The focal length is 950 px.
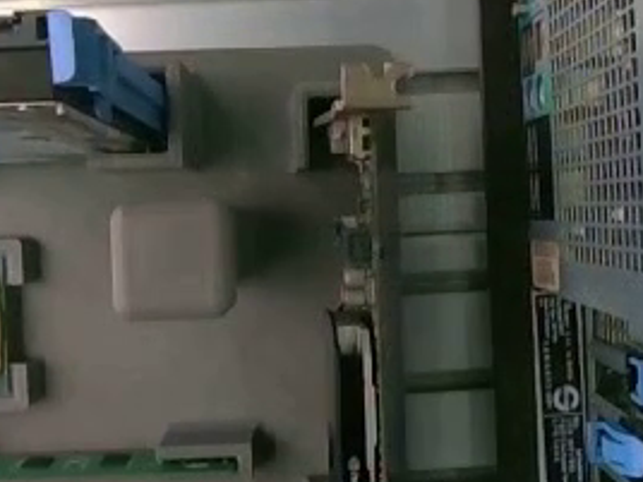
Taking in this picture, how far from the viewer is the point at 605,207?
266mm

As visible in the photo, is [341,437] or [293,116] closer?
[341,437]

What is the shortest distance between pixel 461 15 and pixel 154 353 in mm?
180

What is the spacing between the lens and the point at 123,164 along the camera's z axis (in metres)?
0.335

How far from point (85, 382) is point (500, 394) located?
162 millimetres

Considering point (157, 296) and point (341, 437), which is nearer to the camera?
point (157, 296)

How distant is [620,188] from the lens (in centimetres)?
25.0

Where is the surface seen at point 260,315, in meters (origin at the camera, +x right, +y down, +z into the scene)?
(-0.024, 0.029, 0.375)

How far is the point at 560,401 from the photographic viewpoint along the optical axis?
36.1 cm

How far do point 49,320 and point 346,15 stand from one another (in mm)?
167

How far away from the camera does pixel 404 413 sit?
1.251 ft

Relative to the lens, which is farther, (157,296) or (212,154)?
(212,154)

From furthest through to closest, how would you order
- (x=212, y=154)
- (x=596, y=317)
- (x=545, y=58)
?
1. (x=212, y=154)
2. (x=596, y=317)
3. (x=545, y=58)

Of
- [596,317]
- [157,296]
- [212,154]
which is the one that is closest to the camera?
[157,296]

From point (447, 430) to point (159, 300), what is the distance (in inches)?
7.28

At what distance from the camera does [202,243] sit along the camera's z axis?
0.757ft

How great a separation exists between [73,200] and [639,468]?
0.234 meters

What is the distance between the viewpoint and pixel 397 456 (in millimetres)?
375

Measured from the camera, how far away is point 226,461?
353 mm

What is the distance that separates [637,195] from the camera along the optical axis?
9.36 inches

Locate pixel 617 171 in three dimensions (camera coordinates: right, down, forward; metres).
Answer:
(0.081, -0.019, 0.255)

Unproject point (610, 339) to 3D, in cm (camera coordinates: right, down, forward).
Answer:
(10.4, 3.6, 33.8)

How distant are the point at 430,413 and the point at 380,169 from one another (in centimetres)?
12.9
